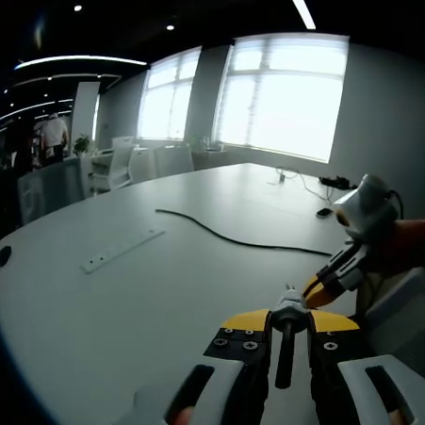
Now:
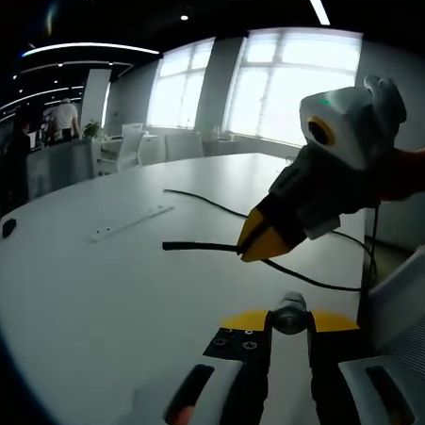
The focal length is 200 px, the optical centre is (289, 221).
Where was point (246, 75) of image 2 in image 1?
[233, 84]
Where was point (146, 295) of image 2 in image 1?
[145, 329]
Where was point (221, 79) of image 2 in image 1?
[209, 89]
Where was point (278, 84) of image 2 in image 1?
[266, 91]
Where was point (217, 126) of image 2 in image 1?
[206, 137]
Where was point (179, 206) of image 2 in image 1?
[171, 230]
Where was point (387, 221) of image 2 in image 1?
hidden
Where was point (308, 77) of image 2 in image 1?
[296, 84]
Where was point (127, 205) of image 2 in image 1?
[119, 231]
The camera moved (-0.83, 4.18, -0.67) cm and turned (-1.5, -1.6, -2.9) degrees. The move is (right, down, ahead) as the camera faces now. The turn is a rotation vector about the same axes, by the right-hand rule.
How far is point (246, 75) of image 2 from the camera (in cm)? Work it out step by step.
Match in image 1: (233, 84)
Lens distortion: too large to triangulate
Depth ~ 237.6 cm
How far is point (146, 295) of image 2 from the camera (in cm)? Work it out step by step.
Match in image 1: (145, 329)
Lens distortion: too large to triangulate
Depth ~ 25.3 cm
